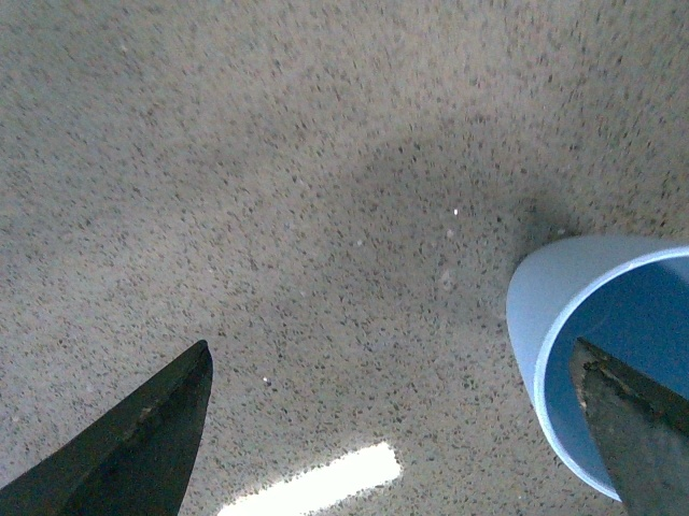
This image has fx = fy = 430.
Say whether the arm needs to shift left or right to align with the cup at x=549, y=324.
right
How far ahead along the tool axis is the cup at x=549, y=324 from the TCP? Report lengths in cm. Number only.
1.8
